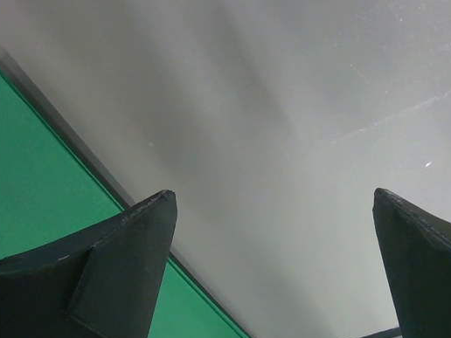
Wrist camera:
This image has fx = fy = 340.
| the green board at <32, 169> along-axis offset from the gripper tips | 5 centimeters. |
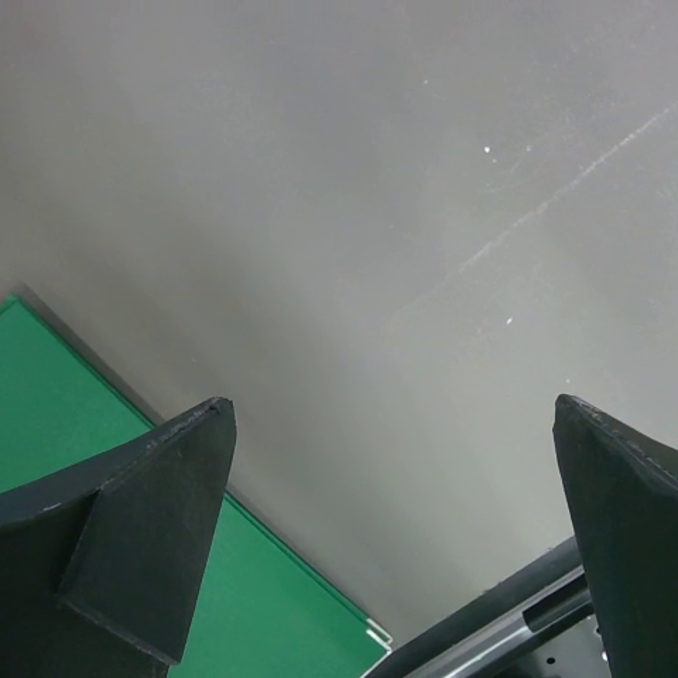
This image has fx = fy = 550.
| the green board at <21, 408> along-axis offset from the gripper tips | 8 centimeters. |
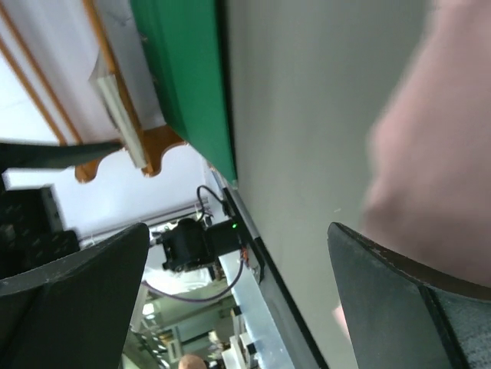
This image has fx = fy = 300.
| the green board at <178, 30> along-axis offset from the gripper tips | 35 centimeters. |
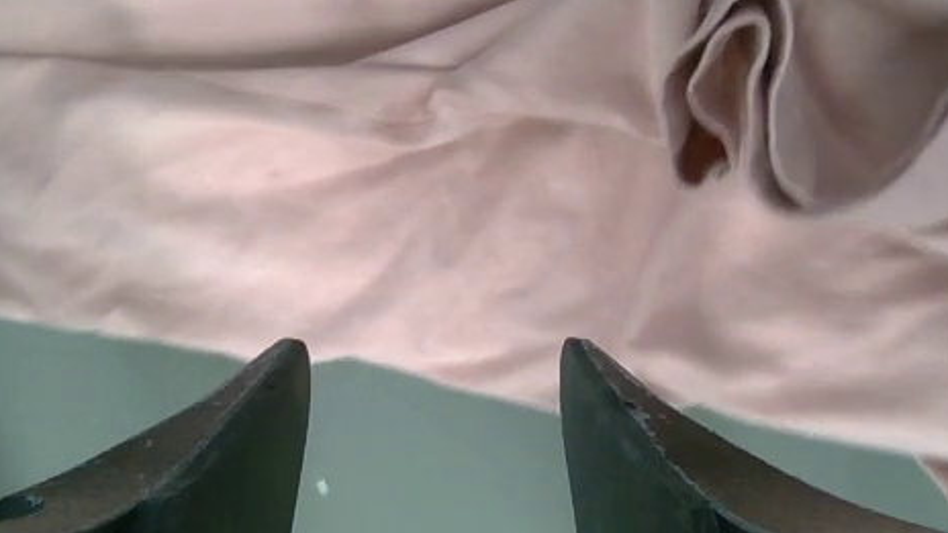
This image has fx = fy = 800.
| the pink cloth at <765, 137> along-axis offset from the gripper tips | 7 centimeters. |
